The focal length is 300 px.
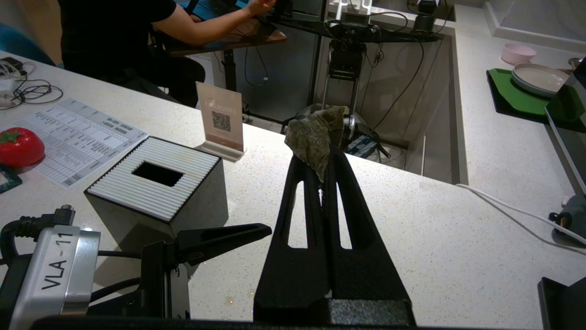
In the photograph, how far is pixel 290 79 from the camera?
1.68 m

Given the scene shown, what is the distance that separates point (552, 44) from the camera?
1.17m

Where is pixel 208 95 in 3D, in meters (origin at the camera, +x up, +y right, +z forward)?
(0.145, -0.173, 0.599)

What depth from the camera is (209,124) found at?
2.154 feet

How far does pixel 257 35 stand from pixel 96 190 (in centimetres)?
102.9

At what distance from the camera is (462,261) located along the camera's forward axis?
0.50 meters

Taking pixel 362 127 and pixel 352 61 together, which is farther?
pixel 362 127

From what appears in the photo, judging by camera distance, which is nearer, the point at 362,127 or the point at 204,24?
the point at 204,24

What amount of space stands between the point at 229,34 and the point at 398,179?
971mm

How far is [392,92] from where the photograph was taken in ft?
5.20

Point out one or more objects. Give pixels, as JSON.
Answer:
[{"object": "crumpled greyish paper tea bag", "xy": [313, 134]}]

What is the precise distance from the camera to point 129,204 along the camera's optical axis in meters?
0.38

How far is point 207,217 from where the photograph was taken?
463 mm

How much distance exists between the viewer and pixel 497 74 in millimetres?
958

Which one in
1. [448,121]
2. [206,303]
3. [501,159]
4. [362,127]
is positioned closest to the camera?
[206,303]

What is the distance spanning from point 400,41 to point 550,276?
109.0cm

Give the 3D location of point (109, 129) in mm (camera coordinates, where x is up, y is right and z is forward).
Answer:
(89, -448, 710)

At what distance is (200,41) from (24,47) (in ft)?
2.50
